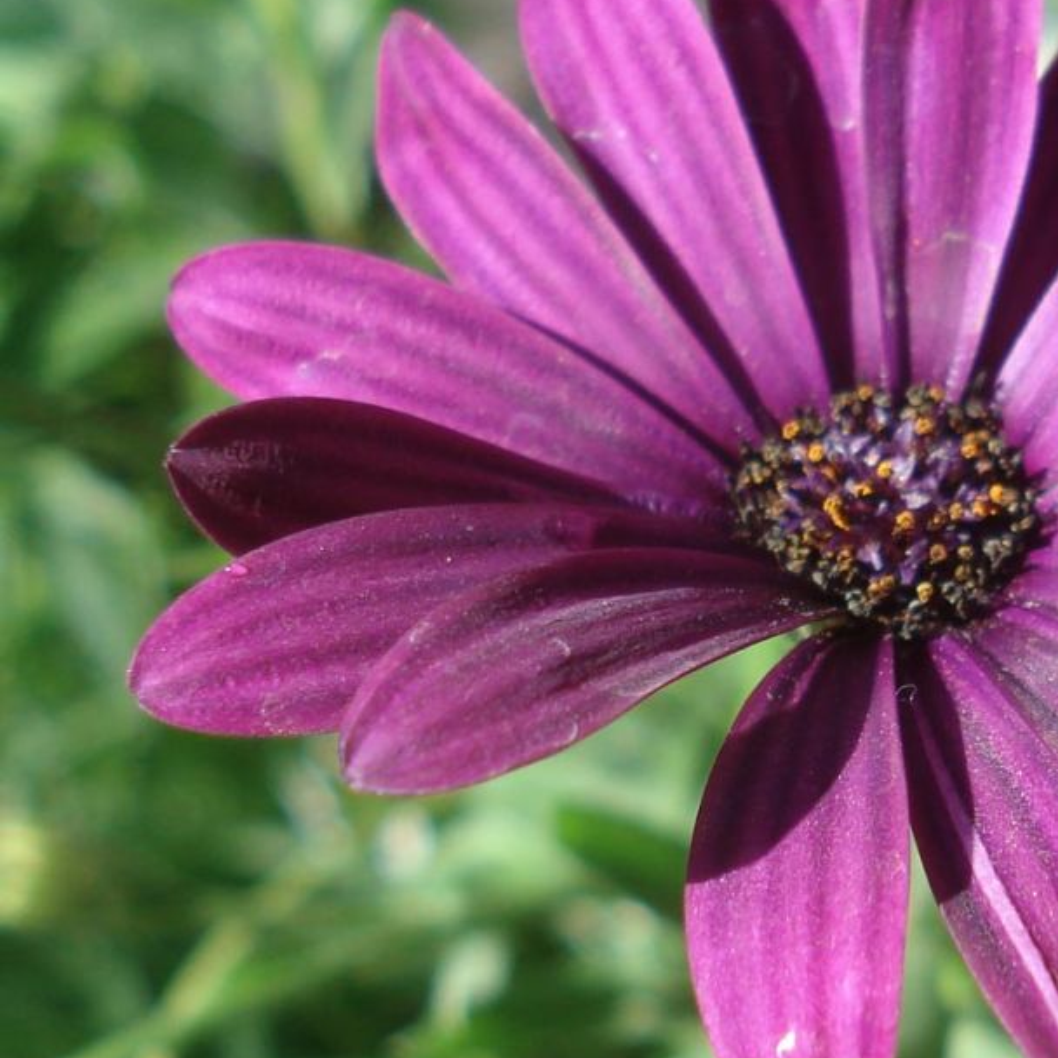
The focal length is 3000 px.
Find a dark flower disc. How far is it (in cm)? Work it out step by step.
Position in the image: (891, 507)
Opposite edges: (735, 477), (1037, 531)
Span in the image = √((1037 − 735)² + (531 − 477)²) = 307 px
Physical span ≈ 1.5 cm
Distance from the camera = focal length × physical span / span in the image = 3000 × 1.5 / 307 = 14.7 cm
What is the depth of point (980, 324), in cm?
14.4
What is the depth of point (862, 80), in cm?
13.7
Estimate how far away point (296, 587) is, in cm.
11.8
